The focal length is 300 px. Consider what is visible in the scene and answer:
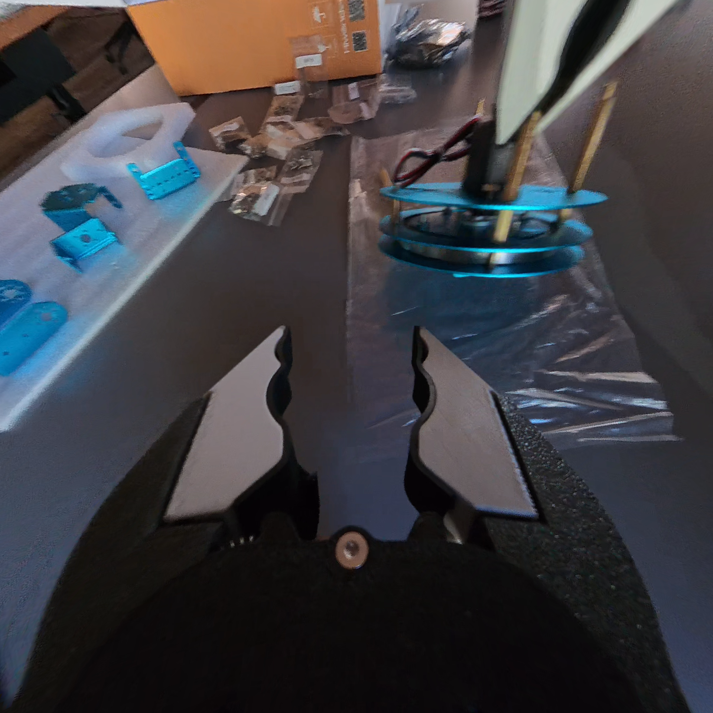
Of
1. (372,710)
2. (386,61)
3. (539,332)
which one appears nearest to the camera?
(372,710)

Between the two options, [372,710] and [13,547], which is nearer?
[372,710]

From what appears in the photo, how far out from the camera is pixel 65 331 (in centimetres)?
24.3

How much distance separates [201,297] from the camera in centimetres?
24.5

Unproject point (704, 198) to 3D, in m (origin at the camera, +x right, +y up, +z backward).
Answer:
(0.254, 0.115, -0.219)

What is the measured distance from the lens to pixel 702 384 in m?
0.166

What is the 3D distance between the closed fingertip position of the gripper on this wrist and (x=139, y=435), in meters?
0.165

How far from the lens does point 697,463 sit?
15.1 cm

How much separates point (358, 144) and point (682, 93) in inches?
11.68

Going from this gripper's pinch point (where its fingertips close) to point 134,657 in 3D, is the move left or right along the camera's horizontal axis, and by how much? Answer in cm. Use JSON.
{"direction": "left", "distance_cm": 3.0}

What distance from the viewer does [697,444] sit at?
15.5 centimetres

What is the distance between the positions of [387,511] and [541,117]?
190 millimetres

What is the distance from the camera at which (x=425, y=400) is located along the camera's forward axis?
0.337ft

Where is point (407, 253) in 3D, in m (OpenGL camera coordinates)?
(0.028, 0.058, -0.167)

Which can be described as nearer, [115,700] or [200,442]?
[115,700]

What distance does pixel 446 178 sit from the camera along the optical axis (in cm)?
26.5

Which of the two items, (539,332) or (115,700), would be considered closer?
(115,700)

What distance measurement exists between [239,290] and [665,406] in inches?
11.32

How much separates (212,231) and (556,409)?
30.8cm

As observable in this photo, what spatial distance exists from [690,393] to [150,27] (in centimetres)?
61.4

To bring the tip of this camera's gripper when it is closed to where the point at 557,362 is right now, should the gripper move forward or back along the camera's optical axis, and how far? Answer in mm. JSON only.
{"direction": "forward", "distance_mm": 30}

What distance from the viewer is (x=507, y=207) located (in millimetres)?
128

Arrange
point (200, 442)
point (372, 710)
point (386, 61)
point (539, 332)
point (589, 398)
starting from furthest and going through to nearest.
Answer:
point (386, 61)
point (539, 332)
point (589, 398)
point (200, 442)
point (372, 710)

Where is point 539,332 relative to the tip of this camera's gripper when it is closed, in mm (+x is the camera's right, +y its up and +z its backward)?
(117, 1, -40)

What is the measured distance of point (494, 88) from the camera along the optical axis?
1.035 ft

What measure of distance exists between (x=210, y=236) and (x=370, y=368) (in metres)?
0.202

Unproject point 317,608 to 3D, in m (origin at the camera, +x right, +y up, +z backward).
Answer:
(-0.006, -0.038, -0.045)
